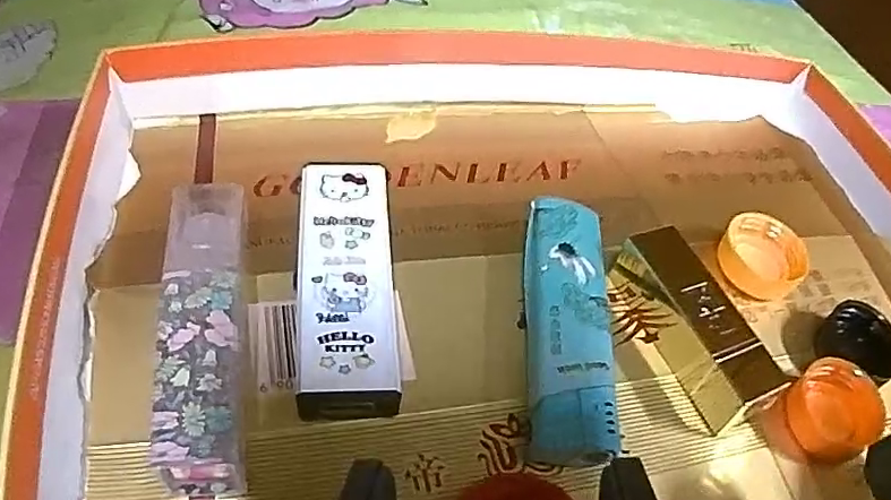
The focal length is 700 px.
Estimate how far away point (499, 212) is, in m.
0.22
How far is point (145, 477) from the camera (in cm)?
14.2
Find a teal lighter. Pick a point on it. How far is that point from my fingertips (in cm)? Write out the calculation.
Where the fingertips would meet: pixel (501, 478), depth ≈ 13.1 cm
Teal lighter: pixel (564, 256), depth ≈ 19.2 cm
Forward = object depth − fingertip depth = 19.2 − 13.1 = 6.1 cm
Right of the fingertips ≈ 1.7 cm
Down from the fingertips ≈ -4.6 cm
Distance = √(forward² + right² + down²) = √(6.1² + 1.7² + (-4.6)²) = 7.8 cm
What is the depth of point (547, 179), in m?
0.24
